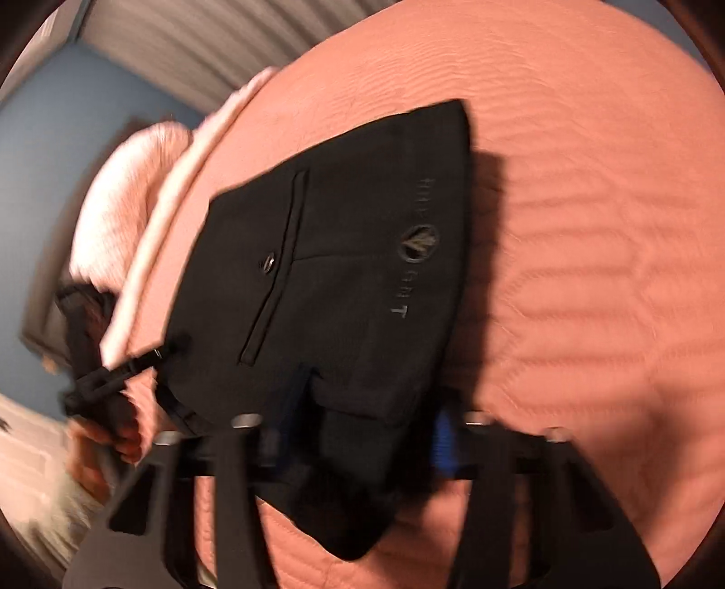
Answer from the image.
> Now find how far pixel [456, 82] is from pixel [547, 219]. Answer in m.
0.193
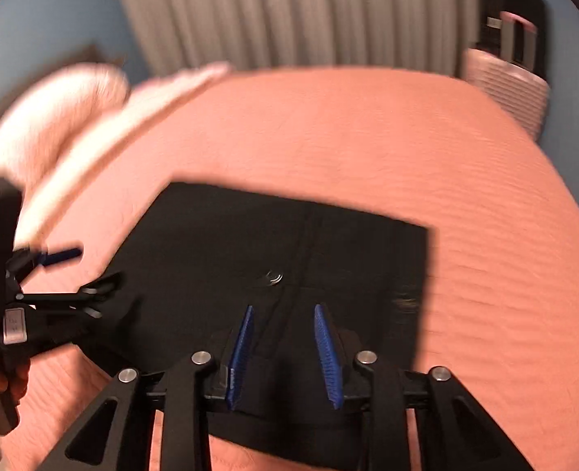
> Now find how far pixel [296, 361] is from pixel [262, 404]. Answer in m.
0.041
